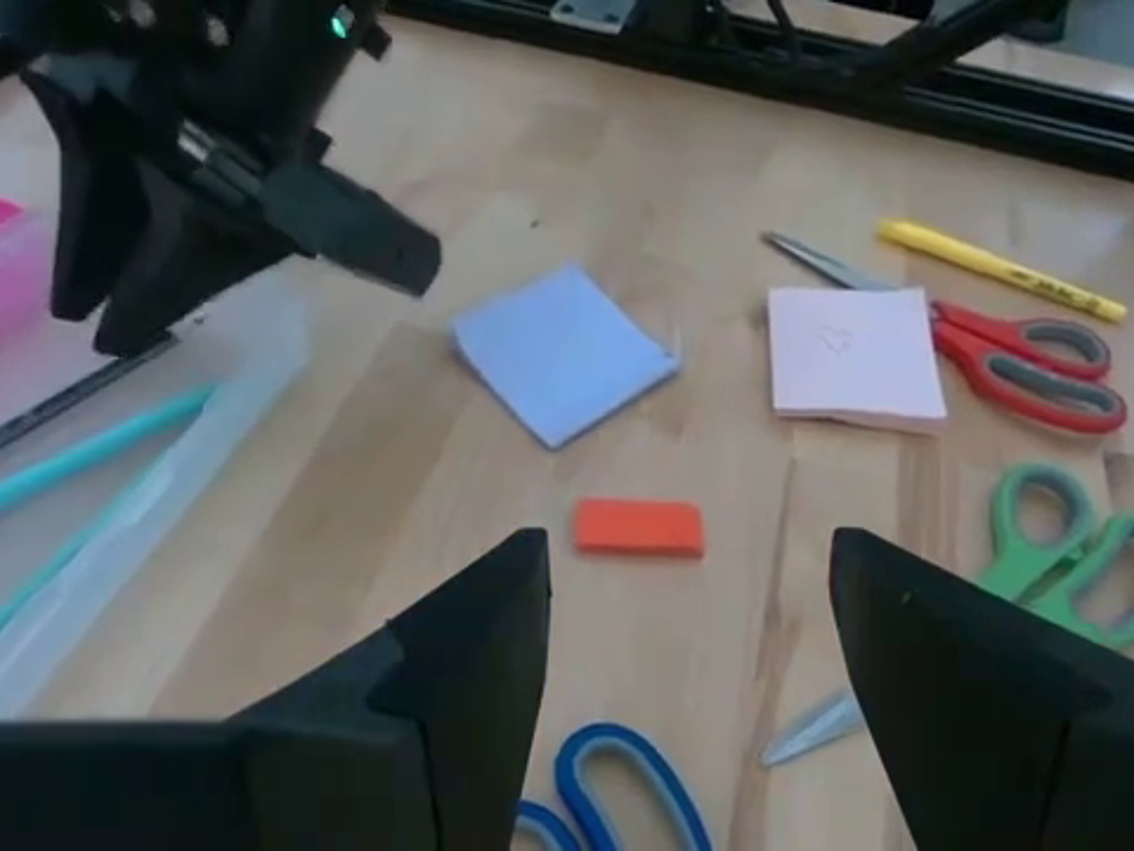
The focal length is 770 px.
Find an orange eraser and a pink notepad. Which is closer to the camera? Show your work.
Orange eraser: at (636, 528), depth: about 29.2 cm
Pink notepad: at (851, 339), depth: about 35.9 cm
Comparison: 29.2 < 35.9
Closer to the camera: orange eraser
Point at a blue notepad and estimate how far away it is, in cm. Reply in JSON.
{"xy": [563, 355], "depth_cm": 34.5}
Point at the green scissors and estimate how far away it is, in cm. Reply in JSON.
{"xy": [1083, 554], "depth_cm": 30.4}
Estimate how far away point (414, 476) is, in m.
0.304
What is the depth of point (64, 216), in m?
0.250
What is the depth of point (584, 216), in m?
0.418
